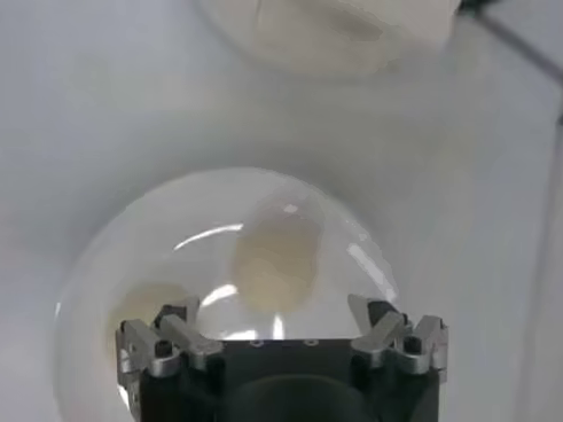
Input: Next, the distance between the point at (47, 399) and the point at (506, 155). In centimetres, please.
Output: I get 51.4cm.
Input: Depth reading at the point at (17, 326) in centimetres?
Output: Estimated at 29.9cm.
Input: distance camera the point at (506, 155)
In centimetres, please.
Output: Around 43.0cm.
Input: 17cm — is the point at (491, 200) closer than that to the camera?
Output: no
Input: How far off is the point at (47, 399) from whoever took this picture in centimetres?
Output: I'd say 30.5cm.
